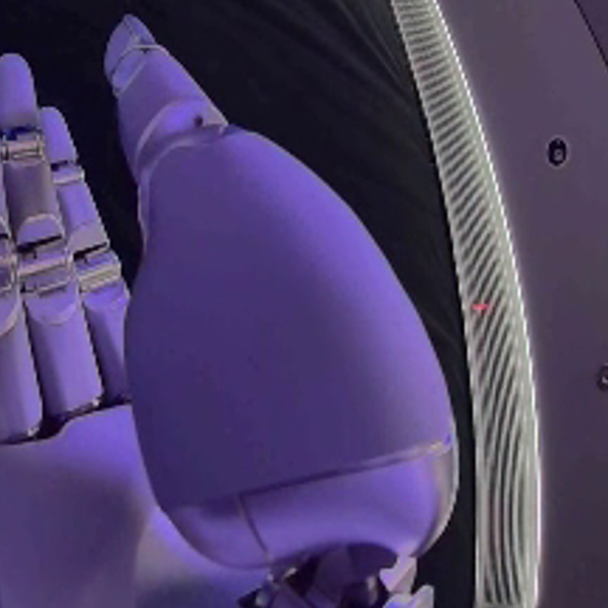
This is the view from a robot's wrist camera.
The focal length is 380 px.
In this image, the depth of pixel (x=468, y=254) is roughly 146 cm.
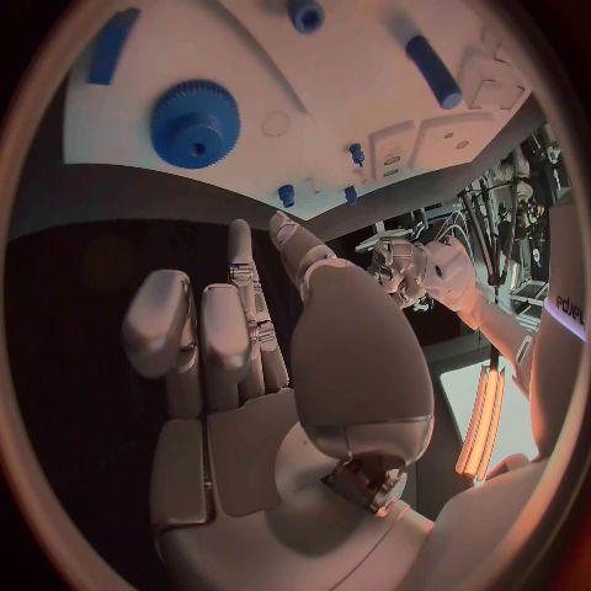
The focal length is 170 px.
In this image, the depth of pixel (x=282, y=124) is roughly 12 cm.
